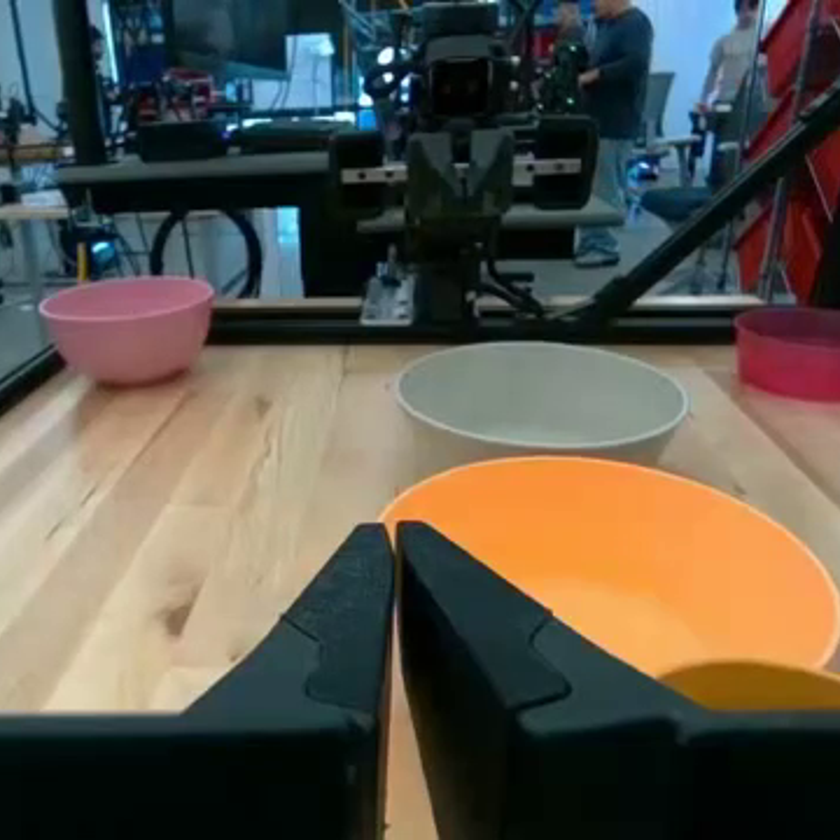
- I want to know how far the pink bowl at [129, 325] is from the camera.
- 616 millimetres
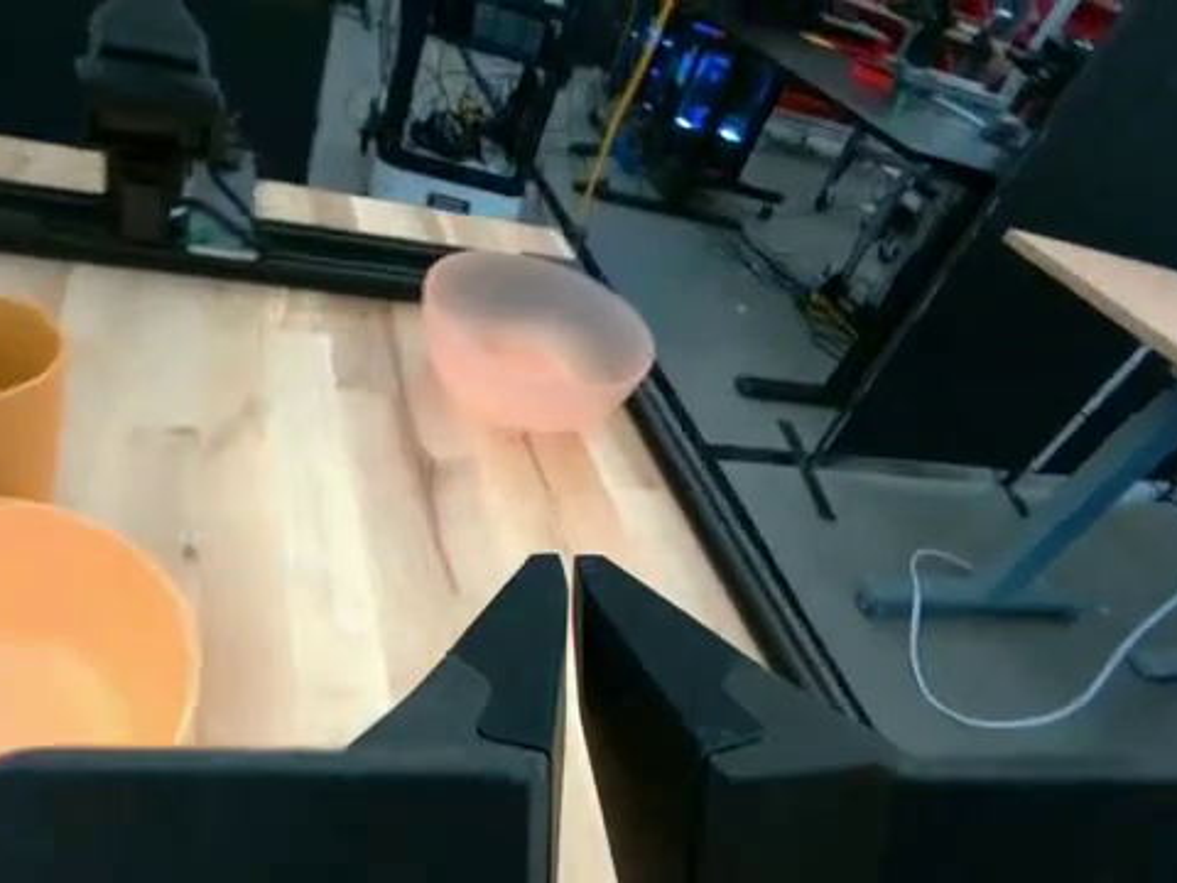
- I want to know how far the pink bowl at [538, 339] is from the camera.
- 675 millimetres
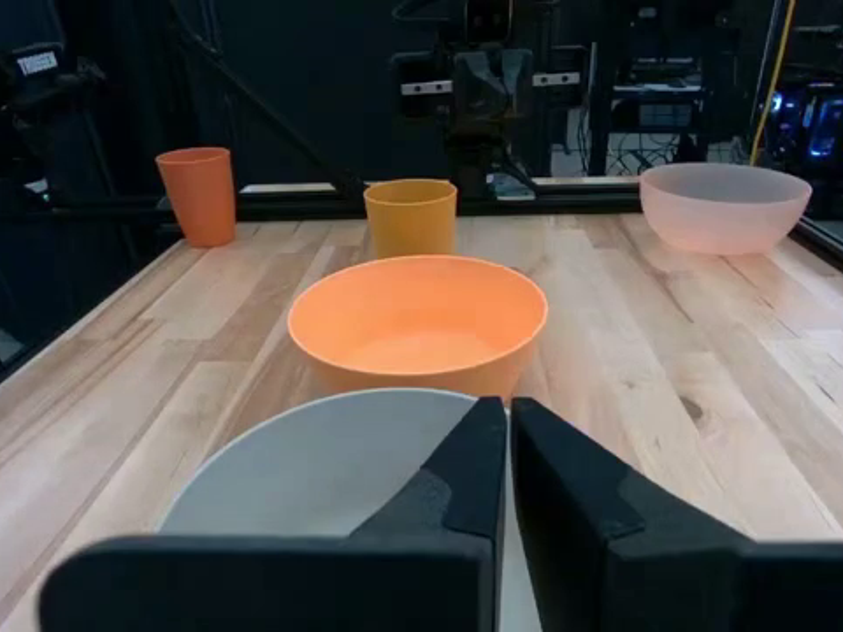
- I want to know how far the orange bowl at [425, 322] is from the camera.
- 454 millimetres
